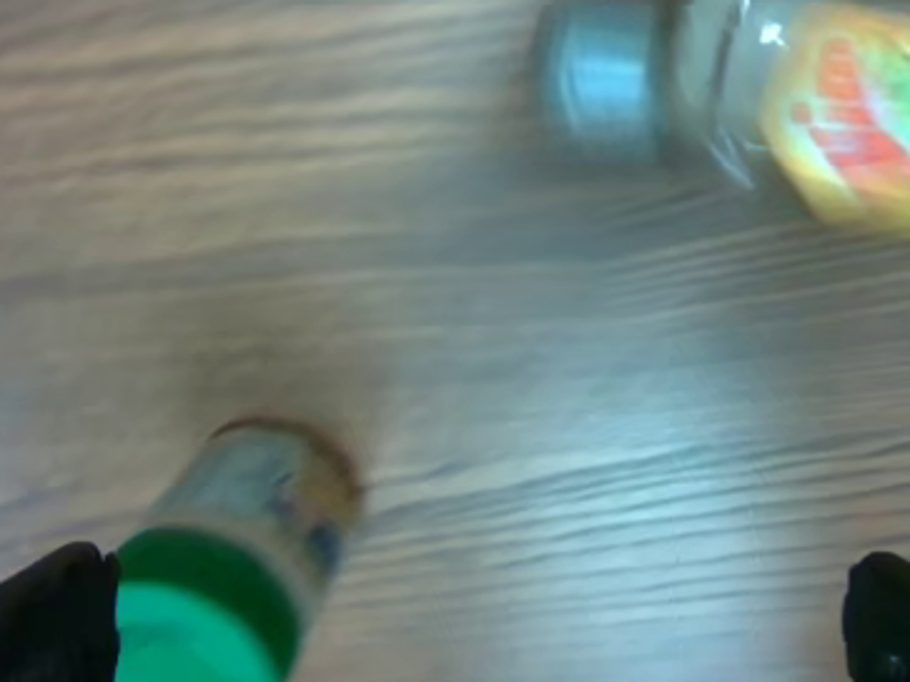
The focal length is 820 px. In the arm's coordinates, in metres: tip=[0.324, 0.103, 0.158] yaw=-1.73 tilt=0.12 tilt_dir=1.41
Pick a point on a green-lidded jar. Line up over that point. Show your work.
Green-lidded jar: pixel (234, 557)
Going straight down, the gripper lands at: (571, 182)
Gap right in the picture ~ -0.090 m
Gap up in the picture ~ -0.096 m
Picture right, in the arm's axes = (cos(yaw), sin(yaw)) = (cos(-1.73), sin(-1.73)) = (-0.159, -0.987)
Picture up, in the arm's axes = (-sin(yaw), cos(yaw)) = (0.987, -0.159)
Move = gap right * picture right + gap up * picture up = -0.090 * (-0.159, -0.987) + (-0.096) * (0.987, -0.159) = (-0.080, 0.104) m
Goal = tip + move = (0.324, 0.103) + (-0.080, 0.104) = (0.244, 0.207) m
Length of the move = sqrt((-0.080)**2 + 0.104**2) = 0.131 m
Already lined up (within 0.02 m)? 0.131 >= 0.02, so no
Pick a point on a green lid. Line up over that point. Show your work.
Green lid: pixel (211, 630)
Going straight down, the gripper lands at: (571, 182)
Gap right in the picture ~ -0.090 m
Gap up in the picture ~ -0.107 m
Picture right, in the arm's axes = (cos(yaw), sin(yaw)) = (cos(-1.73), sin(-1.73)) = (-0.159, -0.987)
Picture up, in the arm's axes = (-sin(yaw), cos(yaw)) = (0.987, -0.159)
Move = gap right * picture right + gap up * picture up = -0.090 * (-0.159, -0.987) + (-0.107) * (0.987, -0.159) = (-0.091, 0.106) m
Goal = tip + move = (0.324, 0.103) + (-0.091, 0.106) = (0.233, 0.209) m
Length of the move = sqrt((-0.091)**2 + 0.106**2) = 0.140 m
Already lined up (within 0.02 m)? 0.140 >= 0.02, so no
